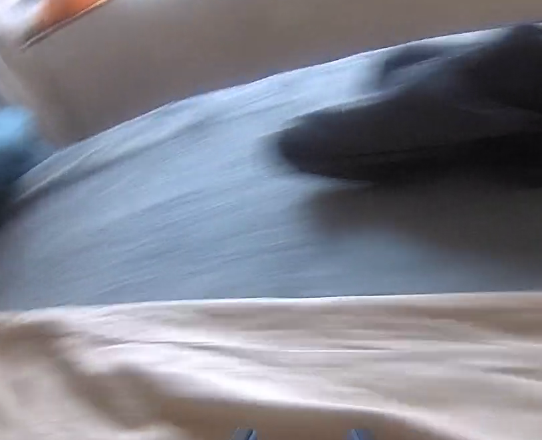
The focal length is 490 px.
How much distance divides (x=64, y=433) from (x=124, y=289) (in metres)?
0.138

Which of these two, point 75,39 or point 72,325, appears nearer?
point 72,325

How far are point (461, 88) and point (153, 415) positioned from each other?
11.91 inches

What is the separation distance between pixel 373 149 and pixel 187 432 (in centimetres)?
23.2

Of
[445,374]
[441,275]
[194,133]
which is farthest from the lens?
[194,133]

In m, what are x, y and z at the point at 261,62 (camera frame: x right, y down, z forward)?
(-0.031, -0.426, 1.302)

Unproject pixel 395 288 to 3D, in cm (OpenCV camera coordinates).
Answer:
(8.1, 4.4, 31.7)

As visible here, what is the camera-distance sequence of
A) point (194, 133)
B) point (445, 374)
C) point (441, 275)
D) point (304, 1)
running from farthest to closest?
point (304, 1)
point (194, 133)
point (441, 275)
point (445, 374)

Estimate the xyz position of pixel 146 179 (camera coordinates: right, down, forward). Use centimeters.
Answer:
(-13.8, -4.8, 54.5)

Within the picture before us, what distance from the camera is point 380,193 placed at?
0.392 m

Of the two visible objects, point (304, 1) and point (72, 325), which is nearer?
point (72, 325)

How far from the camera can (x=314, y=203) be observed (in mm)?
411

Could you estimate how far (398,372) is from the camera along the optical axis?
0.269 metres

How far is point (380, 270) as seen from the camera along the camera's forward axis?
33.3cm

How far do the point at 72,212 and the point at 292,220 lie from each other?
29.7 centimetres

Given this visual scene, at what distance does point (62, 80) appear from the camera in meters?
1.373

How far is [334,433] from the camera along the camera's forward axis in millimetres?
253

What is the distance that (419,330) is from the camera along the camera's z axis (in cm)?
28.5

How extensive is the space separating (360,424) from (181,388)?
0.124 metres

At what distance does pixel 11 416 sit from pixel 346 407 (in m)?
0.277

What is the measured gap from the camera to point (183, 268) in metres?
0.406

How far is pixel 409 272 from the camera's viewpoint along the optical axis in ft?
1.060

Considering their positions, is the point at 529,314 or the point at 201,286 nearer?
the point at 529,314
